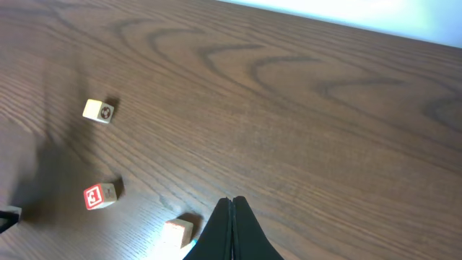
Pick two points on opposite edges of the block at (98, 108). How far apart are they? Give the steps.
True size ≈ 3.1 cm
Opposite edges: (95, 120), (101, 102)
Apparent size = √((101 − 95)² + (120 − 102)²) = 19 px
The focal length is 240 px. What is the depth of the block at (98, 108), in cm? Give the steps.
Distance from the camera = focal length × true size / apparent size = 240 × 3.1 / 19 = 39.2 cm
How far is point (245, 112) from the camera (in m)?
0.351
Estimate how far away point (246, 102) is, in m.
0.354
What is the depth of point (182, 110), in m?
0.377
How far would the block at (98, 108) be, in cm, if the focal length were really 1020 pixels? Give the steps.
Distance from the camera = focal length × true size / apparent size = 1020 × 3.1 / 19 = 166.4 cm
